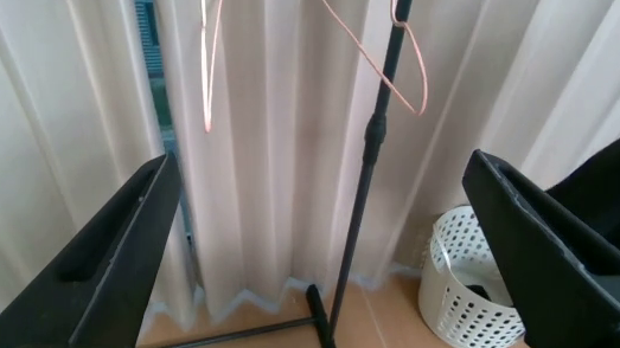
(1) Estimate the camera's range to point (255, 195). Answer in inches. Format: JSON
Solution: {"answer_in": 38.0}
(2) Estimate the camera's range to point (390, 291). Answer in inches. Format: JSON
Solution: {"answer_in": 54.5}
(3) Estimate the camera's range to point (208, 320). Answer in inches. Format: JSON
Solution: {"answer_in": 48.8}
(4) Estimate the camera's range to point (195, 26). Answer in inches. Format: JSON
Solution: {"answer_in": 26.4}
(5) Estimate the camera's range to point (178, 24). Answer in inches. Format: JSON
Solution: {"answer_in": 25.5}
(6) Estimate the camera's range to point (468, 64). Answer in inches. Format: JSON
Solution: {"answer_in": 34.0}
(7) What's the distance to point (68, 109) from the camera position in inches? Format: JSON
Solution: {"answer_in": 27.8}
